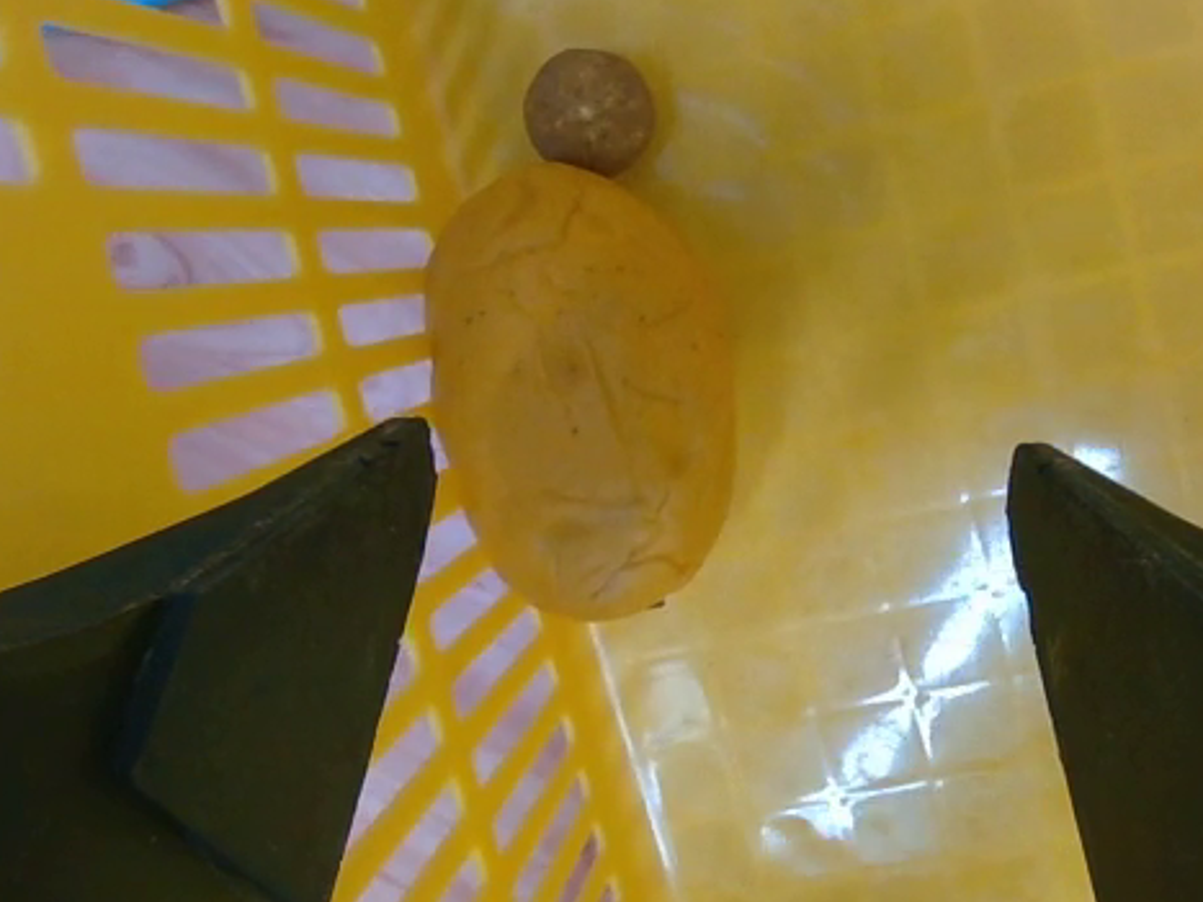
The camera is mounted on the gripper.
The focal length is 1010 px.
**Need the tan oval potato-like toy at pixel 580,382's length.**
8.6 cm

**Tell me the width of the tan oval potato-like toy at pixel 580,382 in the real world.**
5.7 cm

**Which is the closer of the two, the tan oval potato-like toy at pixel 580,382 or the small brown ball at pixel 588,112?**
the tan oval potato-like toy

